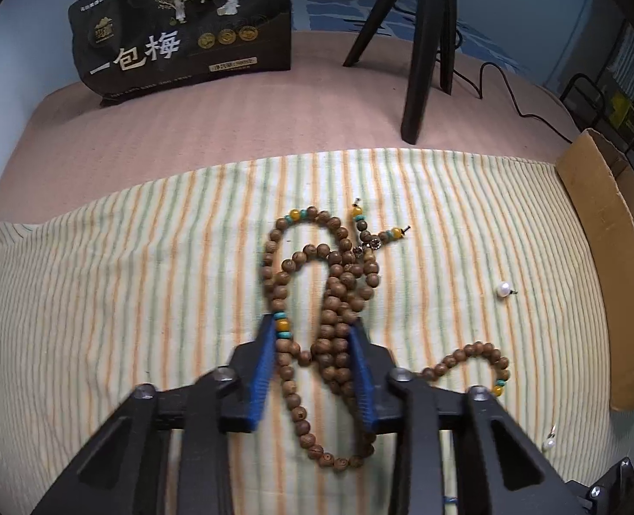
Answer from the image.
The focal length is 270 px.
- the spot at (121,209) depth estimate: 13.8 centimeters
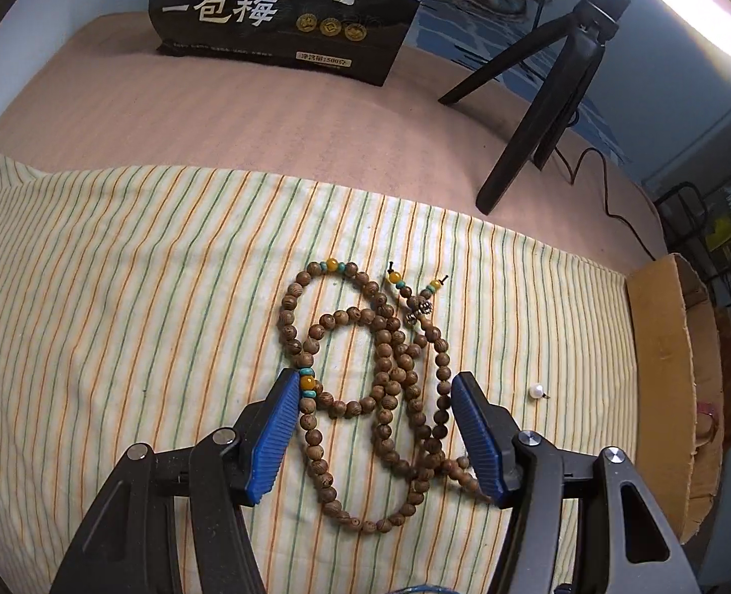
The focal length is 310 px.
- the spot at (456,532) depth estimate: 11.5 centimeters
